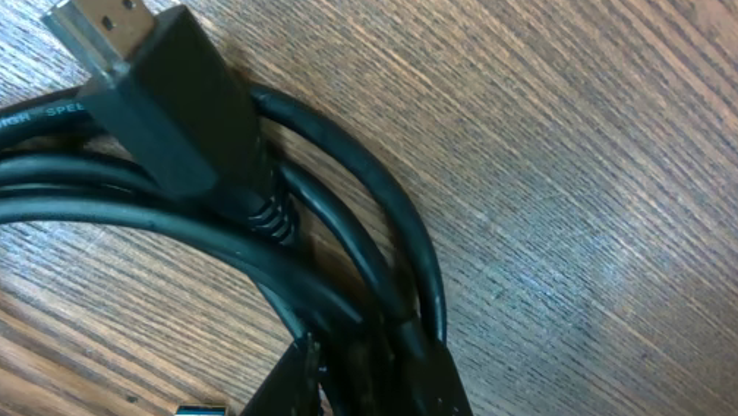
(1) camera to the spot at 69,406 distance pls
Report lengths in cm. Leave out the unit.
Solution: 10.9
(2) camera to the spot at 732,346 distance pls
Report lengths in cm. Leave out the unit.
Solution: 12.7
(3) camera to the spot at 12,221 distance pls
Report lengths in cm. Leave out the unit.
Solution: 8.4
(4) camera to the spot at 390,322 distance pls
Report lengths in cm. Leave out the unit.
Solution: 9.9
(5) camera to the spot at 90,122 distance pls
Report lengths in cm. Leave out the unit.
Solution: 8.2
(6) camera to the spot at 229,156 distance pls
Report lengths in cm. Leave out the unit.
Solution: 7.3
